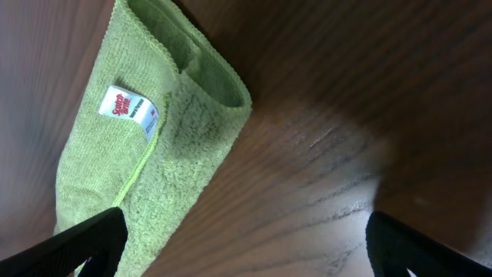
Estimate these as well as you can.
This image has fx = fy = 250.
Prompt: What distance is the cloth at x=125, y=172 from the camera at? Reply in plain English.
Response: It's about 172 millimetres away.

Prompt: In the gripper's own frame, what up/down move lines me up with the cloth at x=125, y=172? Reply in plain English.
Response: Move the gripper 23 millimetres down.

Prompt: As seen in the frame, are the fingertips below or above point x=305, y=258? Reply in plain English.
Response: The fingertips appear above point x=305, y=258 in the frame.

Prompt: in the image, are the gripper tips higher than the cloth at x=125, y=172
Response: No.

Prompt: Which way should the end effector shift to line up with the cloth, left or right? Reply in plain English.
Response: It's left for the cloth.

